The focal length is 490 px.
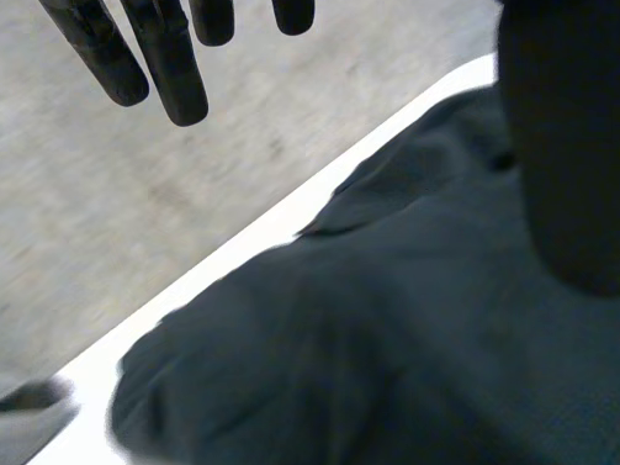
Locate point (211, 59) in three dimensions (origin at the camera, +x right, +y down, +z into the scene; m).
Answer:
(-0.137, -0.240, 0.660)

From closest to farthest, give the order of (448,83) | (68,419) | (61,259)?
(68,419) < (61,259) < (448,83)

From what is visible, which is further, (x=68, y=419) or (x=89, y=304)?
(x=89, y=304)

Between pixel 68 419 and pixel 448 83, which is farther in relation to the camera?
pixel 448 83

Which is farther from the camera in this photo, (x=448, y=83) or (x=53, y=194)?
(x=448, y=83)

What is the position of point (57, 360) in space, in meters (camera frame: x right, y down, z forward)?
(-0.309, 0.156, 0.591)

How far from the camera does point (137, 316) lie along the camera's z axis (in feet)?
2.026

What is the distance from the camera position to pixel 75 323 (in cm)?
60.2

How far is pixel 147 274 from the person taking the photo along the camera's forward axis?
2.116 ft

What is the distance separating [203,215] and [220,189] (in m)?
0.043

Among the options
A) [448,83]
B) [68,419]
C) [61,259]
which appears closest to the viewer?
[68,419]

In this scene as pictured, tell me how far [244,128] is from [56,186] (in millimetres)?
261

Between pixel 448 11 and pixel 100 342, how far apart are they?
0.794m

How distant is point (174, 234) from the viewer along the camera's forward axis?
65.9 centimetres

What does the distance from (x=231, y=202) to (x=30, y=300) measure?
28.1 cm

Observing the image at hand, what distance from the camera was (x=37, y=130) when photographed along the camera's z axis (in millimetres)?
561

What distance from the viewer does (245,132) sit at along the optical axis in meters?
0.698

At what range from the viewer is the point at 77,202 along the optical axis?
1.944 ft

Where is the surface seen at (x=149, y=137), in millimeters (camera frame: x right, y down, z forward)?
(-211, -125, 630)

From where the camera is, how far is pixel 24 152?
556 mm

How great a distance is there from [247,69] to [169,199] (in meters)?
0.217

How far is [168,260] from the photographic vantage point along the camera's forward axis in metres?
0.657

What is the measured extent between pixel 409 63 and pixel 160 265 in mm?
543
